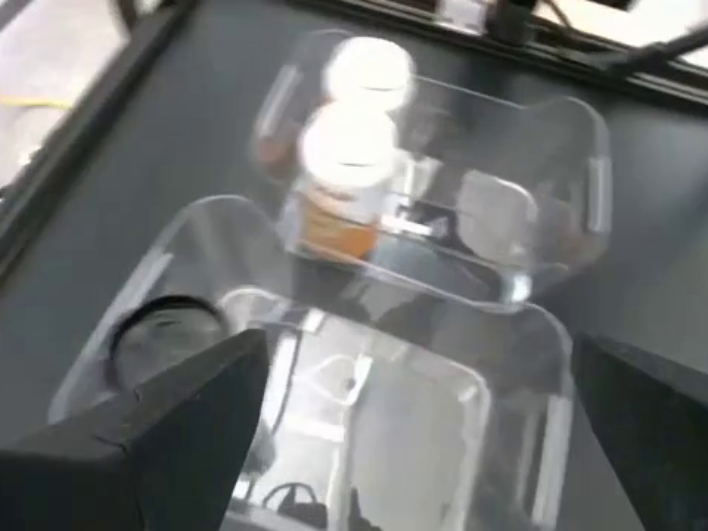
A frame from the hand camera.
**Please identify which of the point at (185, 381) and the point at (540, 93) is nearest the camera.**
Going with the point at (185, 381).

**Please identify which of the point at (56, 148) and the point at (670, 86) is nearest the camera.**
Going with the point at (56, 148).

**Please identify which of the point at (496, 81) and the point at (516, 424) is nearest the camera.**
Going with the point at (516, 424).

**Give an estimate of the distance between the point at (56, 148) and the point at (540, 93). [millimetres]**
Straight line: 512 millimetres.

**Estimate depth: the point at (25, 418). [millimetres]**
Approximately 339 millimetres.

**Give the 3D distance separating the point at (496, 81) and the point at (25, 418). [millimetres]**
Around 558 millimetres.

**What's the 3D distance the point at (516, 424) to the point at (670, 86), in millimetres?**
roughly 502 millimetres

